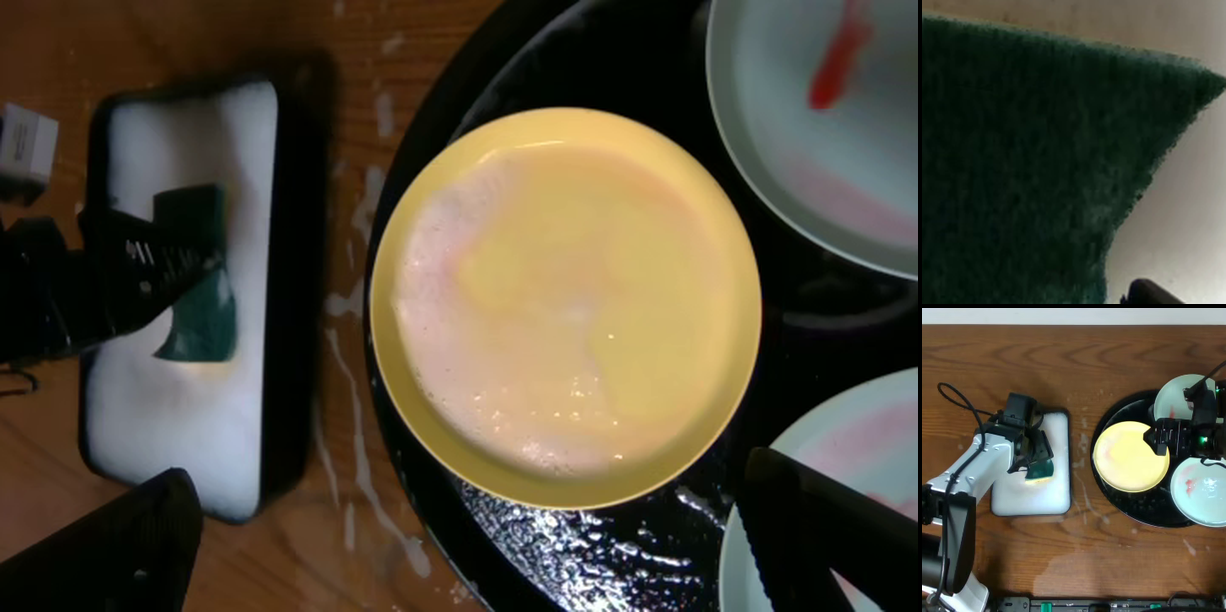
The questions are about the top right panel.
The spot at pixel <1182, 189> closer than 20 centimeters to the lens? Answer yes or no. yes
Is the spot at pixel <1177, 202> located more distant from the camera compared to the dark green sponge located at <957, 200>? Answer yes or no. yes
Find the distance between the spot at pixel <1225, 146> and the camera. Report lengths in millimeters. 104 millimeters
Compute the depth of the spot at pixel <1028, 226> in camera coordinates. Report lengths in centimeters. 8.7 centimeters
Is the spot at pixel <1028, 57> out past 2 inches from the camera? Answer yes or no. yes
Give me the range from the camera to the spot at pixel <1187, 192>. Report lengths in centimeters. 10.4 centimeters
